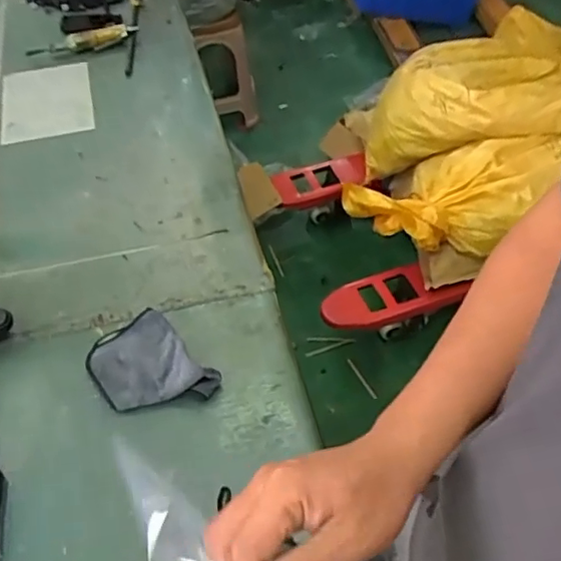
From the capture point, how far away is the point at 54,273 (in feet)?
3.283

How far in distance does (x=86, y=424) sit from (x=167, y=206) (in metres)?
0.453

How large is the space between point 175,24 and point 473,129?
2.813 ft

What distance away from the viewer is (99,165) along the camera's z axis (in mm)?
1200

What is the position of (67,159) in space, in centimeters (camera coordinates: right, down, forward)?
(-43.7, -24.7, 120.5)

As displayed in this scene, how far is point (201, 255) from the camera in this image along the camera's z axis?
1050mm

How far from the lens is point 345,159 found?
80.72 inches

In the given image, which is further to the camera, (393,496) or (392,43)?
(392,43)

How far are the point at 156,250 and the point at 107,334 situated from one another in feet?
0.623

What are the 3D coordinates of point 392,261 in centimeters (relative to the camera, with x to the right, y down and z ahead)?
(34.5, -5.7, 185.5)

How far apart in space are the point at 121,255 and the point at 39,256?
0.160 meters

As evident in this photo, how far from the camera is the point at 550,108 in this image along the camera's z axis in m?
1.498

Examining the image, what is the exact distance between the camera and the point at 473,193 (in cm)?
149.7

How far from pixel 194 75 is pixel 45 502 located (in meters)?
1.043

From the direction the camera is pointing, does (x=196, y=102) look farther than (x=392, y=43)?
No

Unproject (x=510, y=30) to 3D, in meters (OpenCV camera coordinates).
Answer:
(0.842, -0.916, 2.240)

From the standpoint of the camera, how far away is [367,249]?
1907 millimetres

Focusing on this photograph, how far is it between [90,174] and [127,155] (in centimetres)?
10.4

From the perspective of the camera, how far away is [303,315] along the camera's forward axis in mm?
1783

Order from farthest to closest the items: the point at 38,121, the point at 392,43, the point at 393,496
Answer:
the point at 392,43, the point at 38,121, the point at 393,496

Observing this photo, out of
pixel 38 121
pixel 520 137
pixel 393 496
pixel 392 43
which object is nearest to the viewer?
pixel 393 496

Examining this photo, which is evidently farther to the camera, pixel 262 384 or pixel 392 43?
pixel 392 43

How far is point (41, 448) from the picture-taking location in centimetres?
82.4
